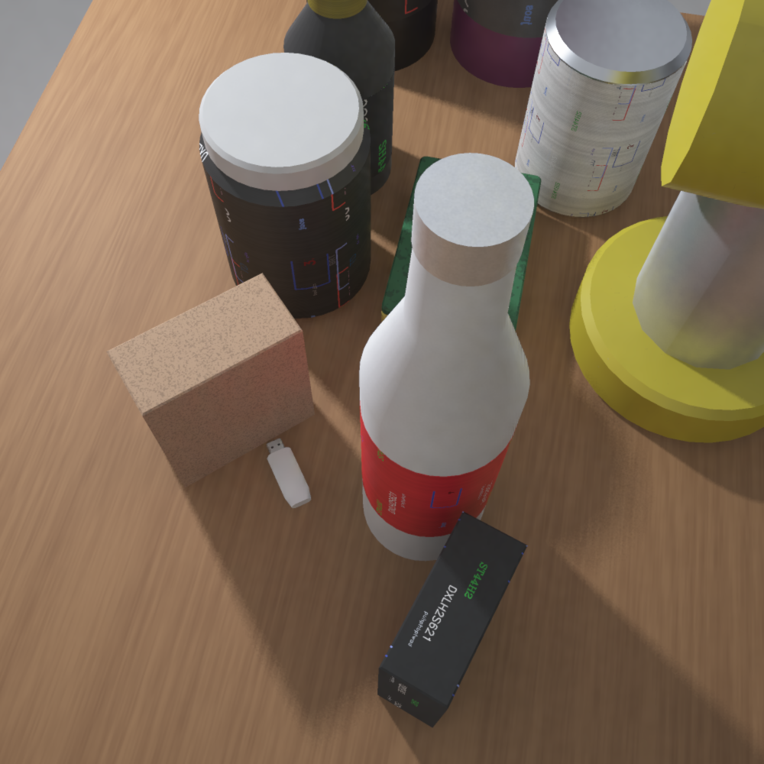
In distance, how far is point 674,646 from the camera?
37.8cm

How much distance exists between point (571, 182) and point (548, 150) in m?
0.02

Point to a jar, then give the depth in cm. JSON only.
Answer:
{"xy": [290, 178], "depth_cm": 35.5}

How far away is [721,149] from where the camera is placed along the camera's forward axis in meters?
0.28

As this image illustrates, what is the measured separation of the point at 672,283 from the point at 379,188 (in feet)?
0.65

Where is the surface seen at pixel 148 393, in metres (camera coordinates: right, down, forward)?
(-0.097, 0.005, 0.338)

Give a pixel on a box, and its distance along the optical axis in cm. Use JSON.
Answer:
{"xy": [219, 378], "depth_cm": 34.5}

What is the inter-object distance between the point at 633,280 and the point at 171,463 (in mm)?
254

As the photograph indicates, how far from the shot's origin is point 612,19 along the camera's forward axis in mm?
413

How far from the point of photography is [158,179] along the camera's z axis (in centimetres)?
50.3

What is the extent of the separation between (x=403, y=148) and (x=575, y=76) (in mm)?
140

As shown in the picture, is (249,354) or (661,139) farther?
(661,139)

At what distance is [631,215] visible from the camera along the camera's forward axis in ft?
1.62

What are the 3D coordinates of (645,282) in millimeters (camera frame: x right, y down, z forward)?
(131, -49, 404)

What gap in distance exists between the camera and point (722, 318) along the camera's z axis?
0.37 meters

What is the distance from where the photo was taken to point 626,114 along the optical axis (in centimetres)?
41.5

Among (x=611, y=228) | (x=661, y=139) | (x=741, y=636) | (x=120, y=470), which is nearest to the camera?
(x=741, y=636)

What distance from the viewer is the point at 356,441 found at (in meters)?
0.42

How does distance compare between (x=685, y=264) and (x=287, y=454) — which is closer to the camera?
(x=685, y=264)
